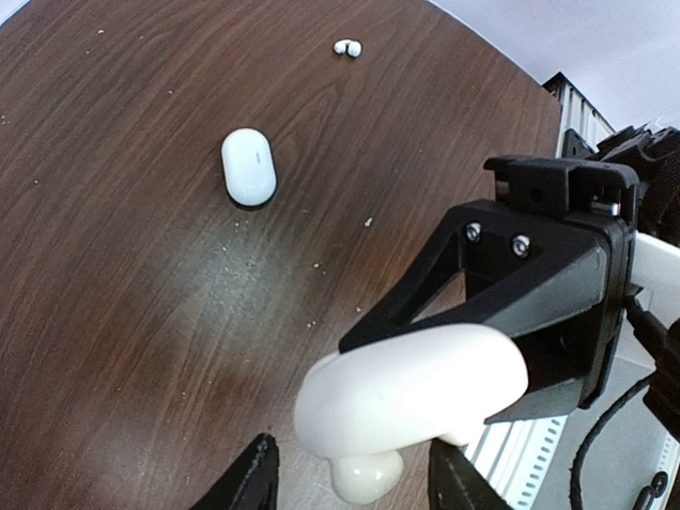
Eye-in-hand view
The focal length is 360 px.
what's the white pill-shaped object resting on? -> It's on the dark brown wood-grain tabletop.
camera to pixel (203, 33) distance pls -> 313 mm.
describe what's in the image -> A black robot gripper at the right holds a glossy white rounded object over a dark wood-grain table, with a white pill-shaped item and two tiny white pieces further back.
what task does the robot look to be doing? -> Handling a small white object
